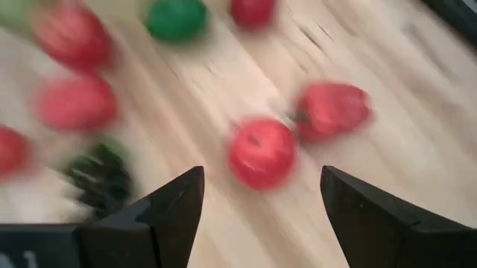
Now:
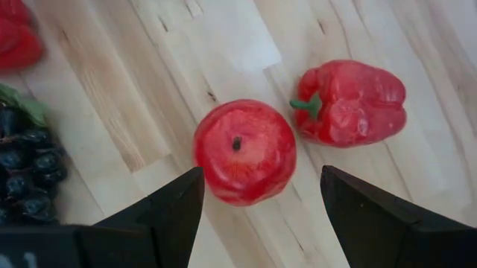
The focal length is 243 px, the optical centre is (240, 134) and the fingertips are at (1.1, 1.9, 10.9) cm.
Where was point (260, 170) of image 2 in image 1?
[271, 158]
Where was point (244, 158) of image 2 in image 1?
[259, 153]
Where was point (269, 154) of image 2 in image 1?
[275, 147]
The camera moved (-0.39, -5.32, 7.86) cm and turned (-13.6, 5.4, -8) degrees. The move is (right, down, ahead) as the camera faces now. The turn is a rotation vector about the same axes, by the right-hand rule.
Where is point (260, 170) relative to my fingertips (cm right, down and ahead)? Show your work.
In image 1: (271, 158)
Lens distortion: small
Corrected for the turn = (271, 158) rotated by (13.6, -5.4, 8) degrees = (248, 103)
Shift in y = 103 - 170 = -67 px
Pixels from centre = 103 - 134 = -31 px
Depth = (focal length × move down - pixels from centre × move ahead) / shift = (243 × (-5.32) - (-31) × 7.86) / (-67) = (-1292.76 - (-243.66)) / (-67) = -1049.1 / (-67) = 15.7 cm
Right of the camera = (x - centre x) × depth / focal length = (260 - 240) × 15.7 / 243 = 1.3 cm
Down from the camera = (y - centre y) × depth / focal length = (170 - 134) × 15.7 / 243 = 2.3 cm
From the fingertips = (right, down, depth) - fingertips = (1.3, 2.3, 15.7) - (1.1, 1.9, 10.9) = (0.2, 0.4, 4.8) cm
Between the fingers? no
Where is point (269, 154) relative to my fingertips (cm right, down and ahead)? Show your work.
In image 1: (275, 147)
Lens distortion: small
Corrected for the turn = (275, 147) rotated by (13.6, -5.4, 8) degrees = (254, 92)
Shift in y = 92 - 154 = -62 px
Pixels from centre = 92 - 134 = -42 px
Depth = (focal length × move down - pixels from centre × move ahead) / shift = (243 × (-5.32) - (-42) × 7.86) / (-62) = (-1292.76 - (-330.12)) / (-62) = -962.64 / (-62) = 15.5 cm
Right of the camera = (x - centre x) × depth / focal length = (269 - 240) × 15.5 / 243 = 1.8 cm
Down from the camera = (y - centre y) × depth / focal length = (154 - 134) × 15.5 / 243 = 1.3 cm
From the fingertips = (right, down, depth) - fingertips = (1.8, 1.3, 15.5) - (1.1, 1.9, 10.9) = (0.7, -0.6, 4.6) cm
Between the fingers? no
